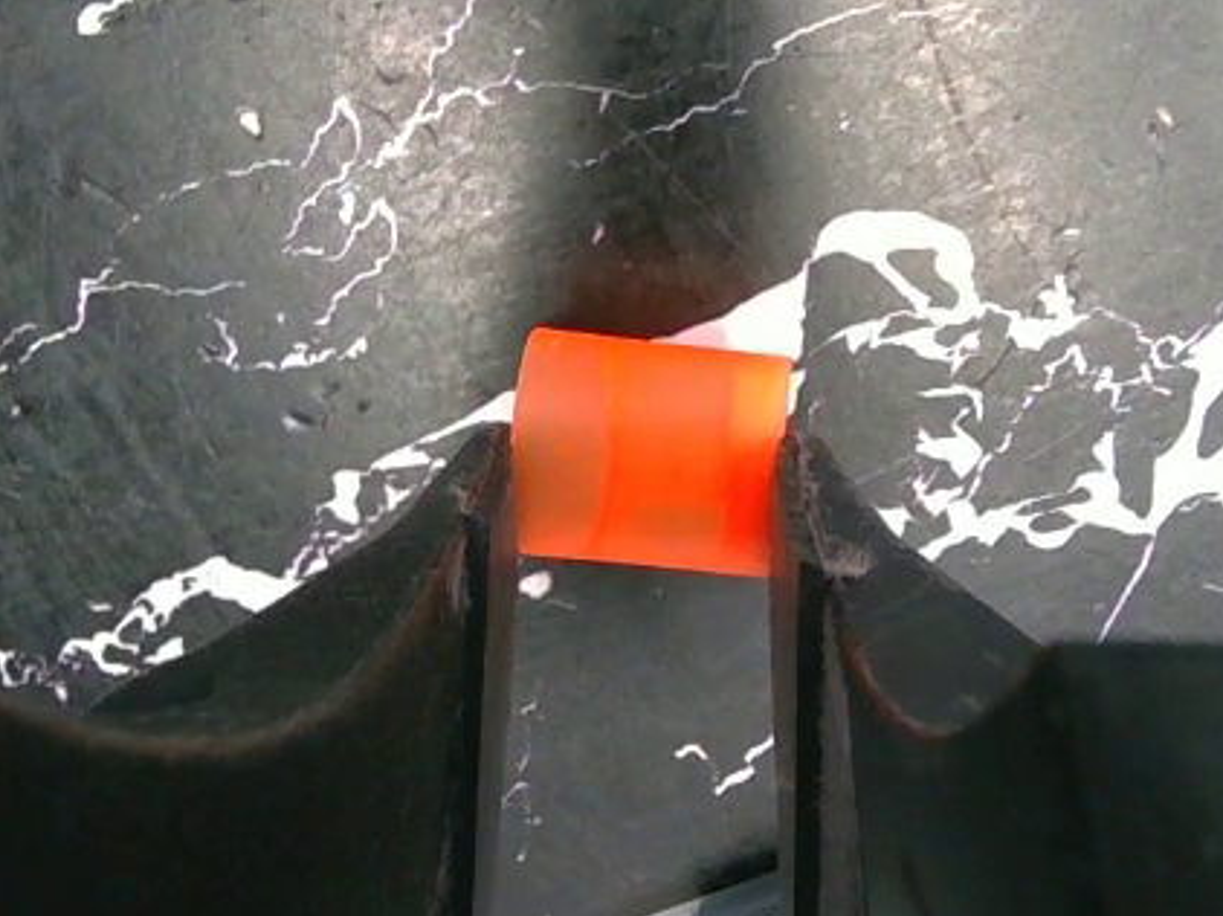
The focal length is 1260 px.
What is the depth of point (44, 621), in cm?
17.6
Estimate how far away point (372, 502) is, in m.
0.170
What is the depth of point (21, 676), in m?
0.179
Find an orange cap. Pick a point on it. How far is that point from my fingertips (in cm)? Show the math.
Where the fingertips would meet: at (651, 460), depth: about 14.9 cm
Orange cap: at (641, 415), depth: about 14.2 cm
Forward = object depth - fingertip depth = 14.2 - 14.9 = -0.7 cm
Right of the fingertips: about -0.1 cm
Down from the fingertips: about -0.6 cm
Total distance = sqrt(forward^2 + right^2 + down^2) = sqrt((-0.7)^2 + (-0.1)^2 + (-0.6)^2) = 0.9 cm
